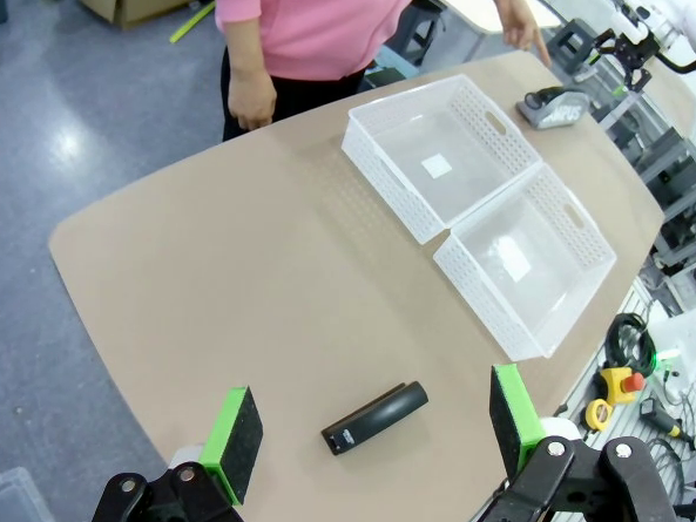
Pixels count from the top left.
I want to know how far point (62, 397) is from the camera. [centimeters]
108.2 cm
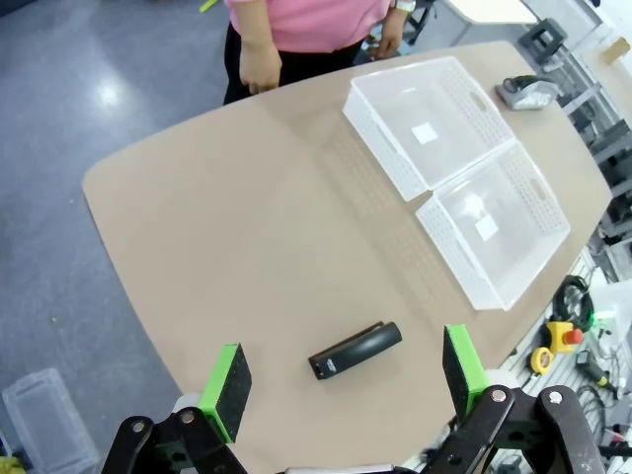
I want to know how far point (142, 401) is from the camera. [centimeters]
111.4 cm
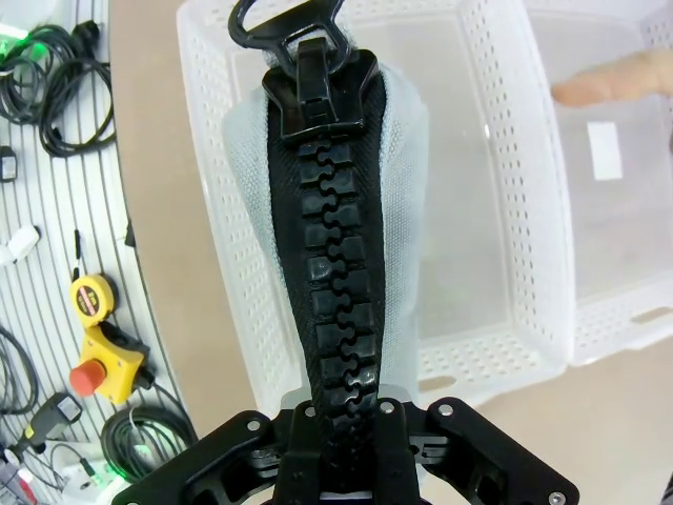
I want to know how far point (219, 112) is from the camera. [centimeters]
23.8 cm
